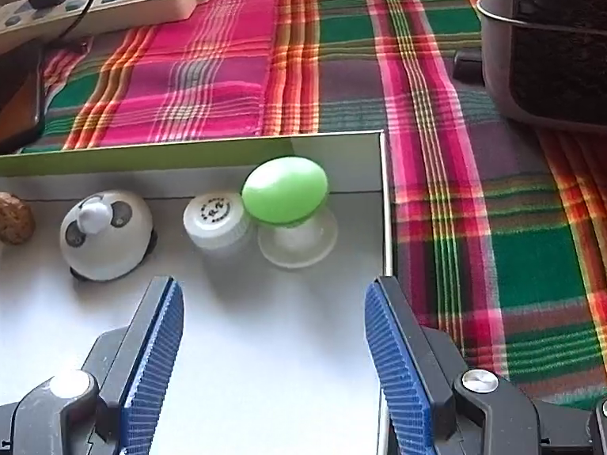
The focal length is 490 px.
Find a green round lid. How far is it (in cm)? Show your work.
Position in the image: (283, 190)
Edges: (242, 196), (327, 186)
Span in the image = √((327 − 242)² + (196 − 186)²) = 86 px
Actual span ≈ 3.2 cm
Depth = focal length × actual span / span in the image = 490 × 3.2 / 86 = 18.2 cm
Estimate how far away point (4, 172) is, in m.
0.237
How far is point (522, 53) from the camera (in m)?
0.185
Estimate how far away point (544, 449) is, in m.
0.063
